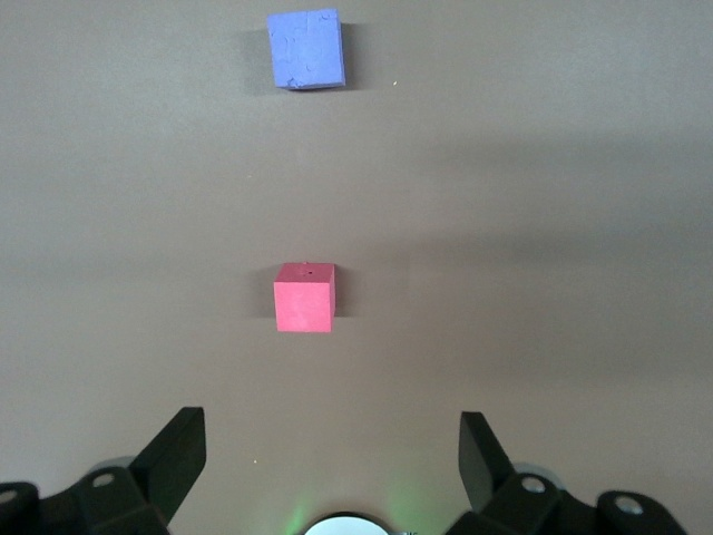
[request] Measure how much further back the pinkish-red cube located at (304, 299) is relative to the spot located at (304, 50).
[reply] I'd say 8.5 cm.
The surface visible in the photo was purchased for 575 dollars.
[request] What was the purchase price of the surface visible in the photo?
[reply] The surface was purchased for 575 dollars.
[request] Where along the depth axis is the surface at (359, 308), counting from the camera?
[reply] 52.6 cm.
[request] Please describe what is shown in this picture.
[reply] The picture shows a blue cube and a pink cube resting on a plain grey surface, with two black gripper fingers and part of a white rounded object visible at the bottom edge.
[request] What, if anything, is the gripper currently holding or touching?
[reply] The gripper is not holding or touching anything.
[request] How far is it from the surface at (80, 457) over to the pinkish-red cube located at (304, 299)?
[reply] Just about 45.0 cm.
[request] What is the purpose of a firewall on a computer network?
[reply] A firewall monitors network traffic and blocks connections that are not permitted by its security rules.
